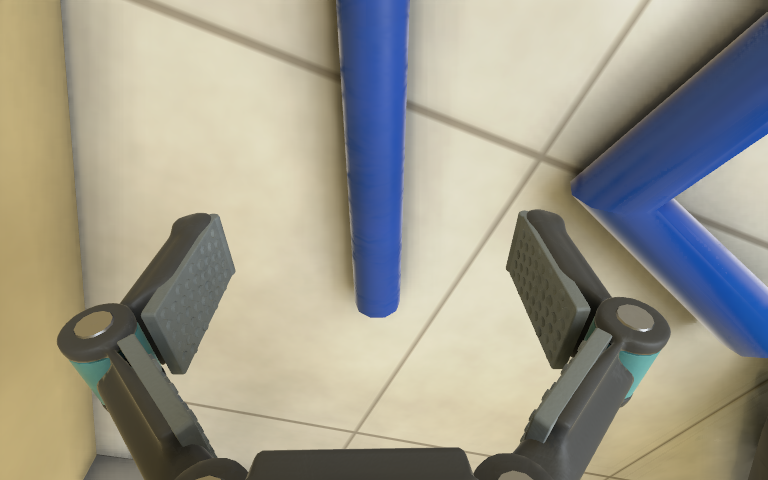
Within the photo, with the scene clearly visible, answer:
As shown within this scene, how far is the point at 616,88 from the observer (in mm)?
225

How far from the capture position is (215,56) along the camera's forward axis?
21.1 cm

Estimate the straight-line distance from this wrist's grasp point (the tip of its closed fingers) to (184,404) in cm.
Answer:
7.5

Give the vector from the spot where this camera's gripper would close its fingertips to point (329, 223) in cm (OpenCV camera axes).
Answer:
(-3.3, -1.2, 14.1)

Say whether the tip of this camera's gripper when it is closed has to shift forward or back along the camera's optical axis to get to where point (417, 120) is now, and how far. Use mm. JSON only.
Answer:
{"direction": "forward", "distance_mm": 98}

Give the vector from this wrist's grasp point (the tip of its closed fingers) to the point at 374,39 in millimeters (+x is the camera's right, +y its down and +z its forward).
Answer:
(0, -90, 42)

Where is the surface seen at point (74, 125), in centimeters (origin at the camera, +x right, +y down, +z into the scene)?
(-18.0, -6.7, 23.2)

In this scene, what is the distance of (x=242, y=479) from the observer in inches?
2.50

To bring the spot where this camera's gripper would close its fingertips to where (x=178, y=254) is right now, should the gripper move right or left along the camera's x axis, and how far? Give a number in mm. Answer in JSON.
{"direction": "left", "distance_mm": 52}

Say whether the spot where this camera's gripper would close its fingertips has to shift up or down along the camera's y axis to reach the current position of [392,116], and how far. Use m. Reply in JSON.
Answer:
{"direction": "up", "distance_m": 0.063}

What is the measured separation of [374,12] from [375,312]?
0.19 meters

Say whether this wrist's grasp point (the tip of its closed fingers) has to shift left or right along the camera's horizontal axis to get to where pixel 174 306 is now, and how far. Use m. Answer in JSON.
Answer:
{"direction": "left", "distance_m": 0.048}

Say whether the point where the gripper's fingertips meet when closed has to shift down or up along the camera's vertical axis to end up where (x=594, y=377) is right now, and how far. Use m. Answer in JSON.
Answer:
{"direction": "down", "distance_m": 0.027}

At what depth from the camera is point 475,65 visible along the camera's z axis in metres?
0.22

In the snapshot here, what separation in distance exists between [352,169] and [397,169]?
0.03m

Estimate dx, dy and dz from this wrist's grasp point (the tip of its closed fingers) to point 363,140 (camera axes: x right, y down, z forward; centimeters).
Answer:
(-0.6, -5.2, 7.1)

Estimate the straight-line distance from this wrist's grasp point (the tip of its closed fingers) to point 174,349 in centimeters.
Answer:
6.6

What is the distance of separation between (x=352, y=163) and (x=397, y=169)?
0.083 feet

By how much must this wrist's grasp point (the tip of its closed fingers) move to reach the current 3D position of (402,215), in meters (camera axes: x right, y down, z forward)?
(0.016, -0.016, 0.118)

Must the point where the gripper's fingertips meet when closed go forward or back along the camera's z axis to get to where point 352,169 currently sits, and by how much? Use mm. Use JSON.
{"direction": "forward", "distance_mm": 87}
